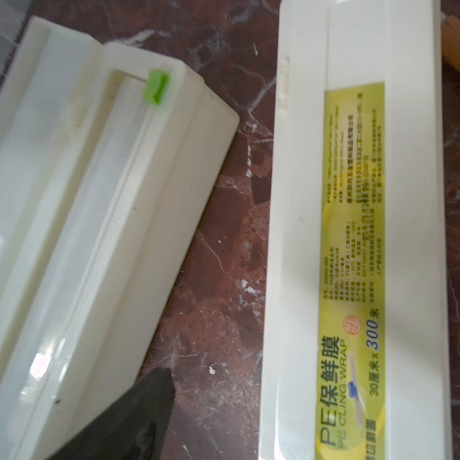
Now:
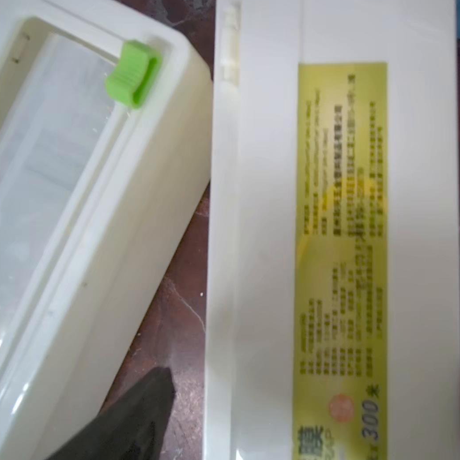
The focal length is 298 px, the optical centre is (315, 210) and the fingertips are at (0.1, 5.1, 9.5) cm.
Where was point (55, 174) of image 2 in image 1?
[123, 151]
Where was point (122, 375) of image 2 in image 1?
[171, 301]
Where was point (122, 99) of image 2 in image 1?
[151, 101]
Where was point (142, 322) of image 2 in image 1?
[183, 264]
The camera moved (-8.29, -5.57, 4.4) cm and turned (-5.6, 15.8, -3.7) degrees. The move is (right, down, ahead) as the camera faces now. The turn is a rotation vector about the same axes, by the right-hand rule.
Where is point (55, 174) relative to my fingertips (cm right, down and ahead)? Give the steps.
Match in image 1: (123, 151)
Lens distortion: small
Corrected for the turn = (123, 151) rotated by (5.6, -15.8, 3.7) degrees = (-25, 80)
Parallax in y = 80 - 174 = -94 px
Pixels from centre = 80 - 210 = -130 px
Depth = (focal length × move down - pixels from centre × move ahead) / parallax = (298 × (-5.57) - (-130) × 4.4) / (-94) = (-1659.86 - (-572)) / (-94) = -1087.86 / (-94) = 11.6 cm
Right of the camera = (x - centre x) × depth / focal length = (55 - 315) × 11.6 / 298 = -10.1 cm
Down from the camera = (y - centre y) × depth / focal length = (174 - 210) × 11.6 / 298 = -1.4 cm
Offset = (right, down, depth) - fingertips = (-10.1, -1.4, 11.6) - (0.1, 5.1, 9.5) = (-10.2, -6.5, 2.1) cm
Would the fingertips close on that exact spot? no
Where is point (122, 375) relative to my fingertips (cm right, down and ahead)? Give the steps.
Match in image 1: (171, 301)
Lens distortion: small
Corrected for the turn = (171, 301) rotated by (5.6, -15.8, 3.7) degrees = (50, 271)
Parallax in y = 271 - 375 = -104 px
Pixels from centre = 271 - 210 = 61 px
Depth = (focal length × move down - pixels from centre × move ahead) / parallax = (298 × (-5.57) - 61 × 4.4) / (-104) = (-1659.86 - 268.4) / (-104) = -1928.26 / (-104) = 18.5 cm
Right of the camera ≈ -12.0 cm
Down from the camera ≈ 9.5 cm
Offset = (right, down, depth) - fingertips = (-12.0, 9.5, 18.5) - (0.1, 5.1, 9.5) = (-12.1, 4.4, 9.0) cm
Would the fingertips close on that exact spot? no
